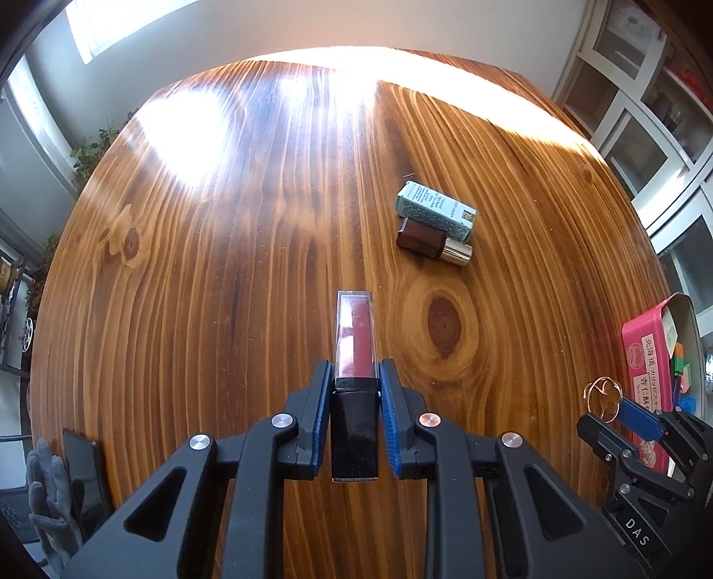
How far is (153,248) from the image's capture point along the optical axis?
0.217 meters

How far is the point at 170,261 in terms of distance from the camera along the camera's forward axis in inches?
8.32

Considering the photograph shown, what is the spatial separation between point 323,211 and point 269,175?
0.255ft

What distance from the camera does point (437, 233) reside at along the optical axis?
19.8 cm

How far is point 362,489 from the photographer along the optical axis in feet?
0.486

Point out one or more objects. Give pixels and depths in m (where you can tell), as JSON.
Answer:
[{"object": "dark phone", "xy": [83, 463]}, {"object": "round wooden table", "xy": [250, 250], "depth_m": 0.214}, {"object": "lip gloss tube", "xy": [354, 343], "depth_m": 0.116}]

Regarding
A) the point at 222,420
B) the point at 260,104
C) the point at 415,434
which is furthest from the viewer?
the point at 260,104

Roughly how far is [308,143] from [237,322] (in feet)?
0.683

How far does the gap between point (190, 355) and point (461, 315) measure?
8.25 inches

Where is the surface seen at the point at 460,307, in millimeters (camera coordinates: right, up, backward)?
(82, -8, -196)

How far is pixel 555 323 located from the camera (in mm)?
191

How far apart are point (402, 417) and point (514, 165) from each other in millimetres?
329

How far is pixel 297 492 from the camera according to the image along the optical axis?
0.481 feet

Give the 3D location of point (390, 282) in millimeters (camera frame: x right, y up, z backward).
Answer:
(28, 11, -203)

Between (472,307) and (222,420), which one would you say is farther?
(472,307)

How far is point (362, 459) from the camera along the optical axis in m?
0.088

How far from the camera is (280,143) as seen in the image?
0.881 feet
